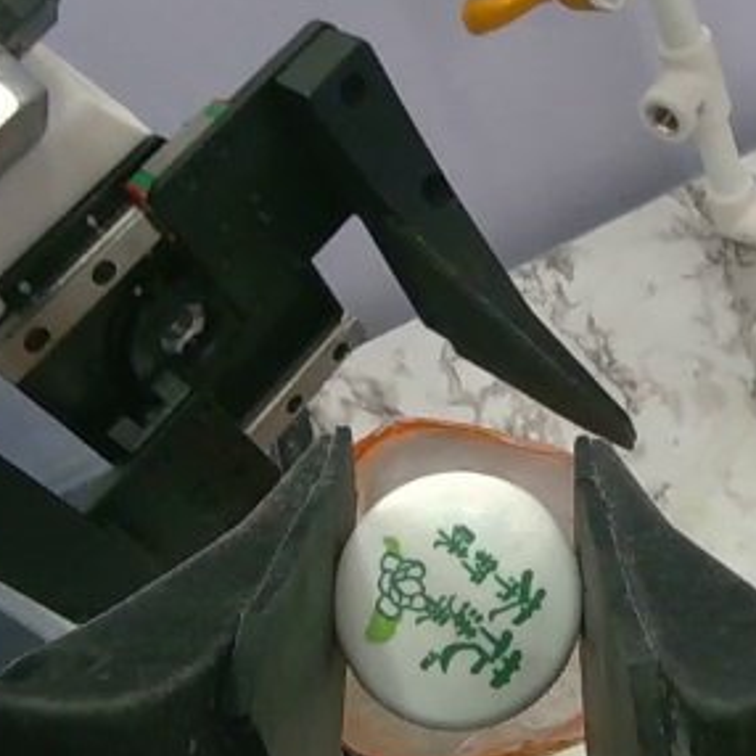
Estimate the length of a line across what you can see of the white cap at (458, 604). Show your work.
Real size ≈ 2.8 cm
Opposite edges: (458, 471), (458, 730)
Size in the image = 730 - 471 = 259 px
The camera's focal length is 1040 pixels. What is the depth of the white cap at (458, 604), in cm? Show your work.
Distance from the camera = focal length × real size / size in the image = 1040 × 2.8 / 259 = 11.2 cm
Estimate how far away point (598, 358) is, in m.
0.746
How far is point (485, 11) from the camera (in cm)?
52.5
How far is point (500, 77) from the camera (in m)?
0.759
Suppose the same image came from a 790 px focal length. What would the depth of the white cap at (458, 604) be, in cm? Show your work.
Distance from the camera = focal length × real size / size in the image = 790 × 2.8 / 259 = 8.5 cm
